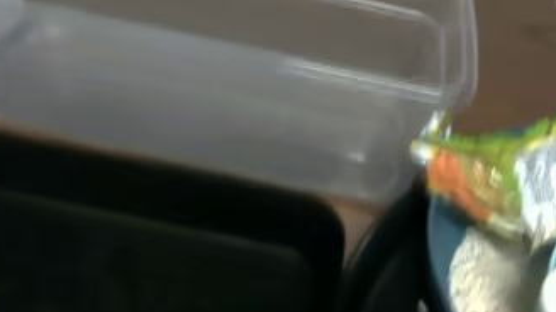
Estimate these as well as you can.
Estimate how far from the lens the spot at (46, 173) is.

31.1cm

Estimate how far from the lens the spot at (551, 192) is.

26.1cm

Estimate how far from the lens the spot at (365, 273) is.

28.7cm

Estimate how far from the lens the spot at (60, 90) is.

32.6cm

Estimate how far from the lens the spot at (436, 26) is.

36.9cm

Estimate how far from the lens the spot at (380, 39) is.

39.3cm

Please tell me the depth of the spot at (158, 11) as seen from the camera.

41.6cm

